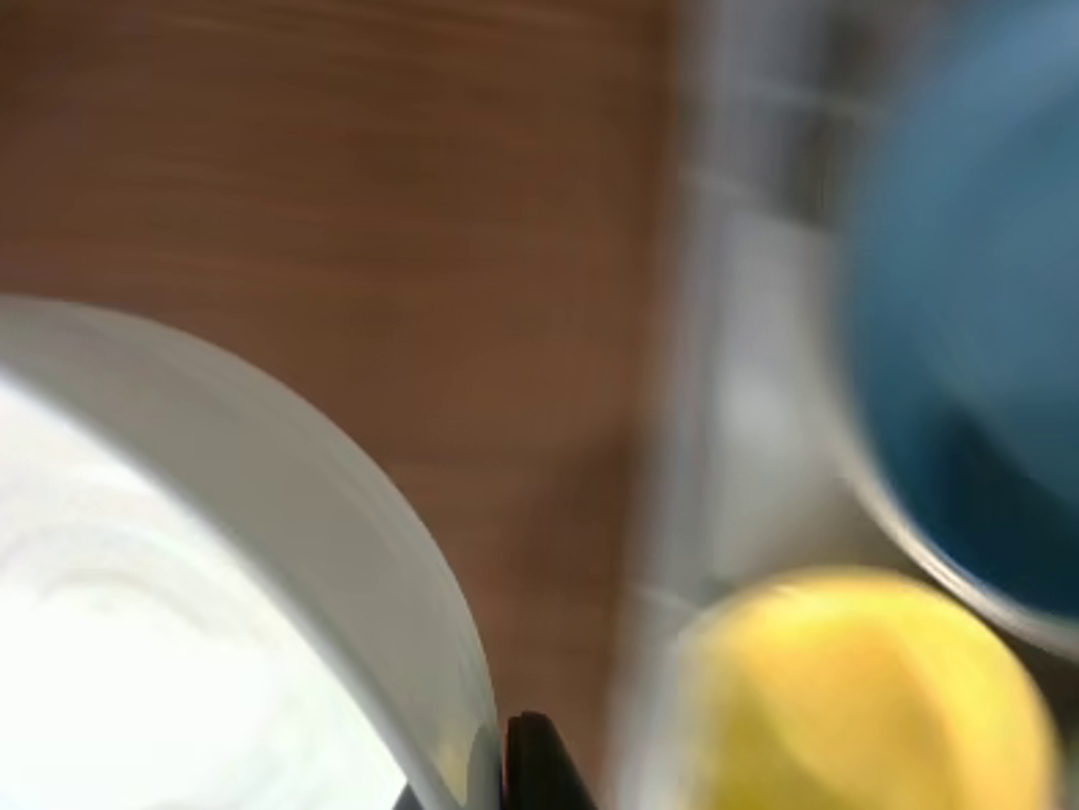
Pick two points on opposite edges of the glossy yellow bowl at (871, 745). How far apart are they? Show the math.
Physical size ≈ 11.4 cm
Edges: (687, 753), (1052, 753)
Size in pixels = 1052 - 687 = 365 px
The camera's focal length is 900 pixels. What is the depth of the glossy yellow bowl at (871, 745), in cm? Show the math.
Depth = focal length × physical size / size in pixels = 900 × 11.4 / 365 = 28.1 cm
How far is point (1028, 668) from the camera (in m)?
0.31
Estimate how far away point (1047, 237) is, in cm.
27.4
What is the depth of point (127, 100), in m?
0.30
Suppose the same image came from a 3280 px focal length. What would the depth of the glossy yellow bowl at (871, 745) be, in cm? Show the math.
Depth = focal length × physical size / size in pixels = 3280 × 11.4 / 365 = 102.4 cm
